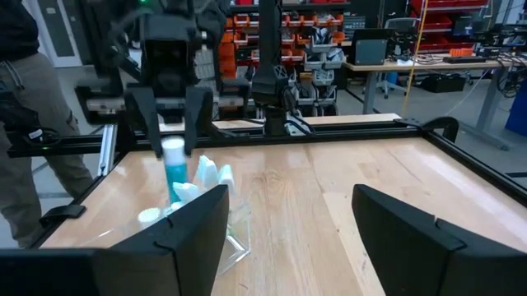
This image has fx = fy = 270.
[request] In the real world, how long is the white cap near <173, 143>?
[A] 0.014m [B] 0.027m
[reply] [B] 0.027m
